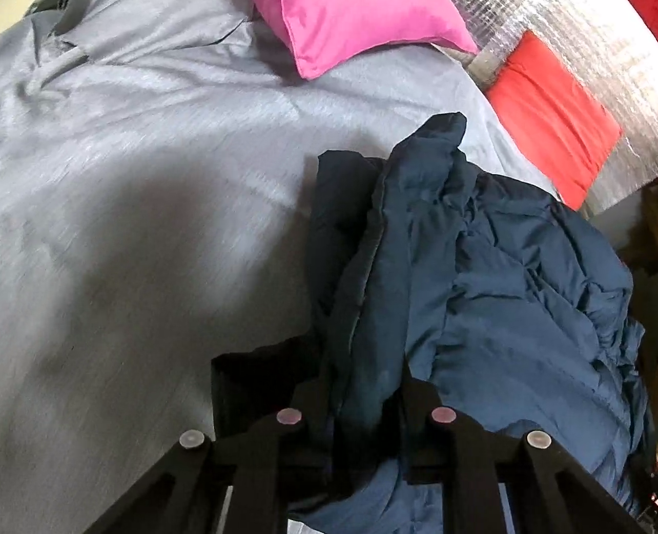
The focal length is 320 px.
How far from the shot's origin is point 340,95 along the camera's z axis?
12.51 inches

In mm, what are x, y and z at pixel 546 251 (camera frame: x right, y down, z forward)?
(169, -13, 203)

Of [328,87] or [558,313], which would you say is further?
[328,87]

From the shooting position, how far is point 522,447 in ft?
0.192

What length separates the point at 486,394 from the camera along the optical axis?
14.0 cm

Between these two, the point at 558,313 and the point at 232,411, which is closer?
the point at 232,411

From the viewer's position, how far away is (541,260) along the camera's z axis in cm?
20.2

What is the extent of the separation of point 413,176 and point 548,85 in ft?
2.397

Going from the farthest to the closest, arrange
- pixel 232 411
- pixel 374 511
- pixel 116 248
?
pixel 116 248 → pixel 232 411 → pixel 374 511

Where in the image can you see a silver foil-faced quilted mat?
(566,27)

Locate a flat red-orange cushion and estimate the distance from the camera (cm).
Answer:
(550,119), 55.9 cm

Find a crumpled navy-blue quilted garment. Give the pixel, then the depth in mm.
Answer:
(489, 282), 175 mm

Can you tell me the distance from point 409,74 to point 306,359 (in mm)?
411

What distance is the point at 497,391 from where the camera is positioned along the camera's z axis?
0.141 meters

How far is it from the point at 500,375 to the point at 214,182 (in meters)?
0.215

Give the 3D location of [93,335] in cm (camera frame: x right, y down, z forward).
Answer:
(-12.5, 3.4, 12.8)

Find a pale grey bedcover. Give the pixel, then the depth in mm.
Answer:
(104, 179), 166 mm

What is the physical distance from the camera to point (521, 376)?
0.489 feet

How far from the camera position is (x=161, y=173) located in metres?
0.186

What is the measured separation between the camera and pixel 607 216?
2.456 feet

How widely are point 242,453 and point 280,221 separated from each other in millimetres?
165
